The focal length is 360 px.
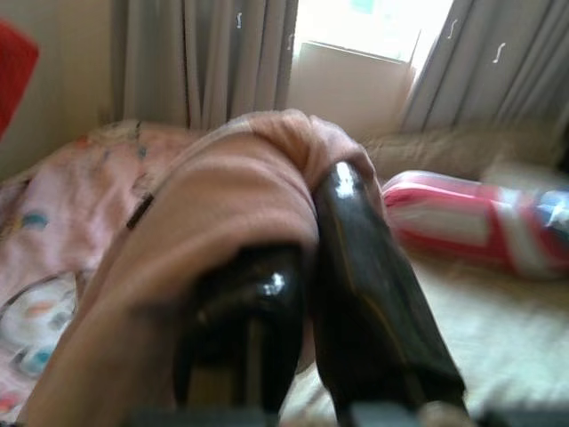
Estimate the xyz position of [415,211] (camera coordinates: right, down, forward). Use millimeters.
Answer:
(362, 2, 950)

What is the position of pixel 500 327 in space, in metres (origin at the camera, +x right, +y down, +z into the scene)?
(0.510, 0.272, 0.811)

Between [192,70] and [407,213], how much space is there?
1.023 metres

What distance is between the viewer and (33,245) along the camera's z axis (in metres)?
0.638

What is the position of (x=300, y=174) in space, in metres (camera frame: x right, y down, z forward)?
(0.005, -0.009, 0.084)

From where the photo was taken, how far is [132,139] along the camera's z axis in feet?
3.528

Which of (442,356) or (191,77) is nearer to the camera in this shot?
(442,356)

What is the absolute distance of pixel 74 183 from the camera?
0.823 m

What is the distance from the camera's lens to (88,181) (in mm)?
843

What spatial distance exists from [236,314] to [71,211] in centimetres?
80.6

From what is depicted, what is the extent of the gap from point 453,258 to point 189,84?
3.906ft

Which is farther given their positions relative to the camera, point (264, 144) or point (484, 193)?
point (484, 193)

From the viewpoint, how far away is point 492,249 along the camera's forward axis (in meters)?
0.918

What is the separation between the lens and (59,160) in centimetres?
85.0

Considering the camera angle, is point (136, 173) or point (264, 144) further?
point (136, 173)

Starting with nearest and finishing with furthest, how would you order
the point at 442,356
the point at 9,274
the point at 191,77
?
the point at 442,356 < the point at 9,274 < the point at 191,77

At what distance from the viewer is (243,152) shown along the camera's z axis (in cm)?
8.2

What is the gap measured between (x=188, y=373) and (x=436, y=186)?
1.025 m

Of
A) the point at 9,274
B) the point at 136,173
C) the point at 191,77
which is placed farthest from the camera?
the point at 191,77

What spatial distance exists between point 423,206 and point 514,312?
346mm

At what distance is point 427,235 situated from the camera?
0.941 metres

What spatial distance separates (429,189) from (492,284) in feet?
1.062

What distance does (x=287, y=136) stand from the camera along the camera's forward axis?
87mm
